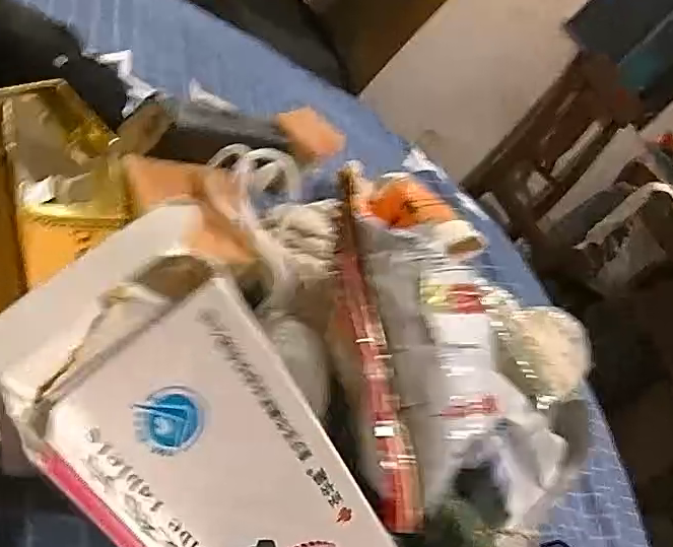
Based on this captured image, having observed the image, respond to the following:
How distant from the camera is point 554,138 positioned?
1910 millimetres

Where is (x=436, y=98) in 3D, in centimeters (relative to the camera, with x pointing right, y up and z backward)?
(29.3, 49.2, -169.7)

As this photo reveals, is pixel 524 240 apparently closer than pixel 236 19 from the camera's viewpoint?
No

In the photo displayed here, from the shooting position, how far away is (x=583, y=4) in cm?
159.3

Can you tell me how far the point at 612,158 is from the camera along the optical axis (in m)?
2.15

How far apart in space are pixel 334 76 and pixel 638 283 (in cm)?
83.1

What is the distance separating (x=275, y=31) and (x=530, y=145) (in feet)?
2.96

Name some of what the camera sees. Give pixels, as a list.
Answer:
- gold bag (34, 198)

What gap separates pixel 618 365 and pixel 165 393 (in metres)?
1.77

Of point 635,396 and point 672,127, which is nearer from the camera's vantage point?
point 635,396

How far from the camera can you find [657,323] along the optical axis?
47.60 inches

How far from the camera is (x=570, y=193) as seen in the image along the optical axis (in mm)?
2148

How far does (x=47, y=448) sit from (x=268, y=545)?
0.04 m

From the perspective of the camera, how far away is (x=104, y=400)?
0.326 ft

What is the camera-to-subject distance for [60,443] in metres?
0.09

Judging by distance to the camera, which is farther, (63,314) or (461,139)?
(461,139)

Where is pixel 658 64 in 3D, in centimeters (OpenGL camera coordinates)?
(121.8, 82.1, -202.2)

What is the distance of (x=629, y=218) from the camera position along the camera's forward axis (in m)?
1.27
